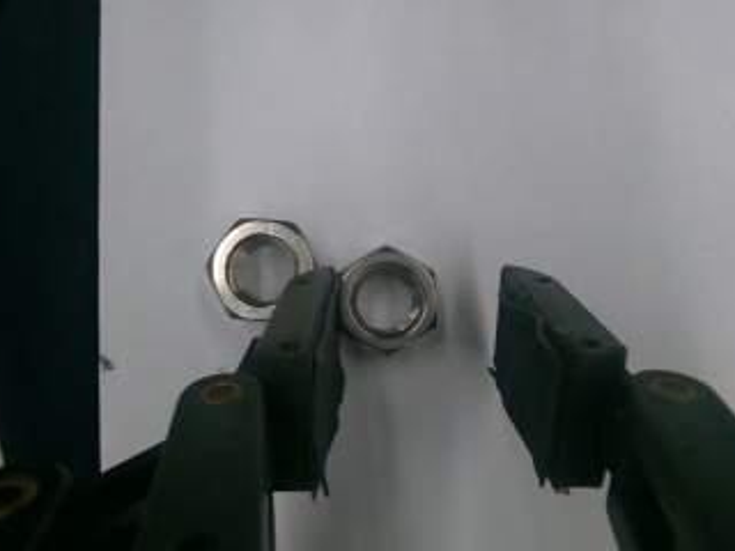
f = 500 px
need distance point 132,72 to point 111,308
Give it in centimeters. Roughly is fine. 5 cm.
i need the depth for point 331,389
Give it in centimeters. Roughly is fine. 8 cm.
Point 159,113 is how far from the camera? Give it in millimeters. 113 mm.
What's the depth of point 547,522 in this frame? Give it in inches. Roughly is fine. 4 in.
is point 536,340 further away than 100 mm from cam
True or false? False.
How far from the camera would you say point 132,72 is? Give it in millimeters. 114 mm.
